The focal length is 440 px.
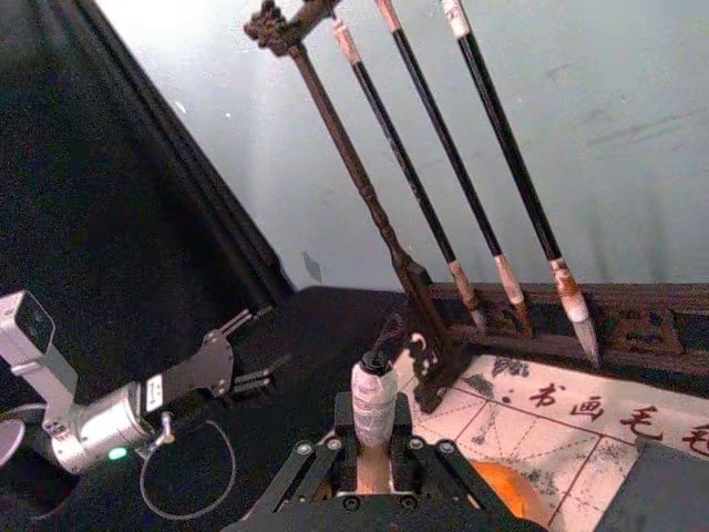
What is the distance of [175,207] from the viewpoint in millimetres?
902

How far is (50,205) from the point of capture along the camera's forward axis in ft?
2.632

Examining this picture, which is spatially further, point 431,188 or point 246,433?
point 246,433

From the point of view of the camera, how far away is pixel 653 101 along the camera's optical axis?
0.943 feet

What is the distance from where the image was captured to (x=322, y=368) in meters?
0.601

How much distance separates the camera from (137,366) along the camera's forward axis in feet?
2.861

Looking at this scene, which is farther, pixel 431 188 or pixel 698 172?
pixel 431 188

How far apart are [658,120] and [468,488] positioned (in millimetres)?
294

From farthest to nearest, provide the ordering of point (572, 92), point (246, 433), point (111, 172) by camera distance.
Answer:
point (111, 172) > point (246, 433) > point (572, 92)

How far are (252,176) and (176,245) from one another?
231mm

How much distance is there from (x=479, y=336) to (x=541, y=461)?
102 millimetres

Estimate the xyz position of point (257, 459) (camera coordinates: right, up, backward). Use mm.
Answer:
(-115, -235, -529)

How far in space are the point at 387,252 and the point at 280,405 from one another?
262 millimetres

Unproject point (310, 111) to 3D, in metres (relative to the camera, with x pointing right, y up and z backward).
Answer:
(-0.055, 0.206, -0.579)

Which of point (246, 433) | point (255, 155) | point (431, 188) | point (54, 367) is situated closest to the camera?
point (54, 367)

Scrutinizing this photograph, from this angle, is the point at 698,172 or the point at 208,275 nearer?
the point at 698,172

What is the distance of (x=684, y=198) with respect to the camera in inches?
12.17

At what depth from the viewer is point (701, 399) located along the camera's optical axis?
10.96 inches

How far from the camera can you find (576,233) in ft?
1.280

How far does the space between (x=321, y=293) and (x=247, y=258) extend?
209 mm

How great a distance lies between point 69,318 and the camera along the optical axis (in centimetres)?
81.5

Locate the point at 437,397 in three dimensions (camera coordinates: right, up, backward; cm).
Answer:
(7.9, -12.1, -40.3)

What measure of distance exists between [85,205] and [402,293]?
0.629 metres
